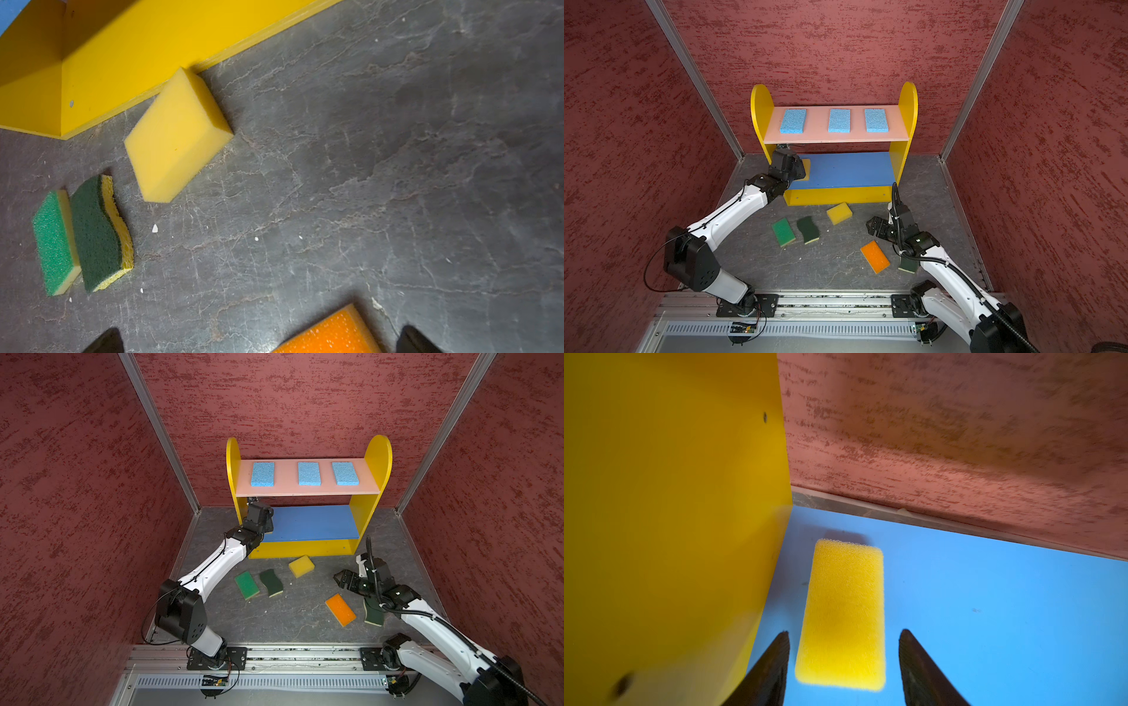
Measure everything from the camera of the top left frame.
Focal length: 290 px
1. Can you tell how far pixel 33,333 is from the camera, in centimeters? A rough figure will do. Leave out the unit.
40
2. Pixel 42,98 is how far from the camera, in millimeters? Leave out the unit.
368
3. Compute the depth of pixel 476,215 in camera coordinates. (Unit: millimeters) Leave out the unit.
168
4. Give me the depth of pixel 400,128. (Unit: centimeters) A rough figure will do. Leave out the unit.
19
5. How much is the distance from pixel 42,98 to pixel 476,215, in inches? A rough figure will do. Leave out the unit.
19
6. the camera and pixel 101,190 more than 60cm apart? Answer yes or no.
No
